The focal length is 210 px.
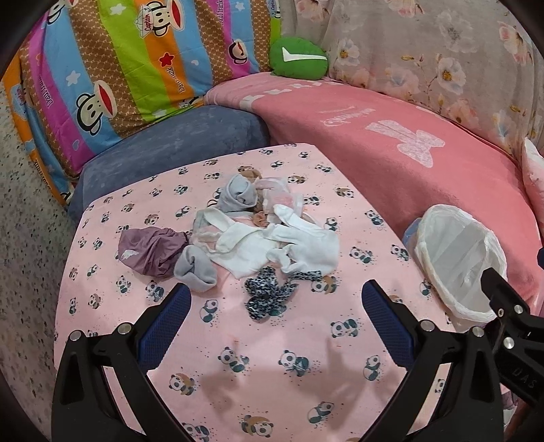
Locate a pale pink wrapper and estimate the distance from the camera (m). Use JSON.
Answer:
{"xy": [282, 199], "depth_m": 0.309}

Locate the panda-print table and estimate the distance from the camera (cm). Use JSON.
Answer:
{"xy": [265, 367], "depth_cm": 19.6}

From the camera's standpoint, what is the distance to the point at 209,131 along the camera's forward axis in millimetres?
652

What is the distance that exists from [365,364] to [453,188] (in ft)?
1.33

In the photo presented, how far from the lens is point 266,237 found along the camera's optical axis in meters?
0.28

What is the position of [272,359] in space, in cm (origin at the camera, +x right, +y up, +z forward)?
(-0.5, -15.6, 20.2)

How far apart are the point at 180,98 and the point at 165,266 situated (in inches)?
34.15

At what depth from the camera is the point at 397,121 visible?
561 millimetres

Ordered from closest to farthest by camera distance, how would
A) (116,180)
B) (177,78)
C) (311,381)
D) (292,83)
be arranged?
(311,381) < (116,180) < (177,78) < (292,83)

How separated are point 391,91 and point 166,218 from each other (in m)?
1.14

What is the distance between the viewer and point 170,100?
28.86 inches

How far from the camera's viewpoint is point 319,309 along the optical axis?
24.2cm

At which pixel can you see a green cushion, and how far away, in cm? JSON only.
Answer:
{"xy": [299, 60], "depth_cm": 91.6}

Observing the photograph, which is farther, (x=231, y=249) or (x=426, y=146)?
(x=426, y=146)

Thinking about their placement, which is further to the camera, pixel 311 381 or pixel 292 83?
pixel 292 83

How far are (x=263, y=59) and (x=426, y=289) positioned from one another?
50.41 inches

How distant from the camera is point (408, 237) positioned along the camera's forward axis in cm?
35.7

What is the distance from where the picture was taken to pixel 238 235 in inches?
10.79

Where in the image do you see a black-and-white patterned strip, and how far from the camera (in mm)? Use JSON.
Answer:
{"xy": [266, 297], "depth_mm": 239}

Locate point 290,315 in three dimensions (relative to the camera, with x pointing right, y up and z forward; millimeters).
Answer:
(17, -114, 238)

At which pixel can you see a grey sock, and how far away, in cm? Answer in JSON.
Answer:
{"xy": [197, 272], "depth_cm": 22.8}

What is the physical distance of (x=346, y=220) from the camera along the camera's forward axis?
0.34m
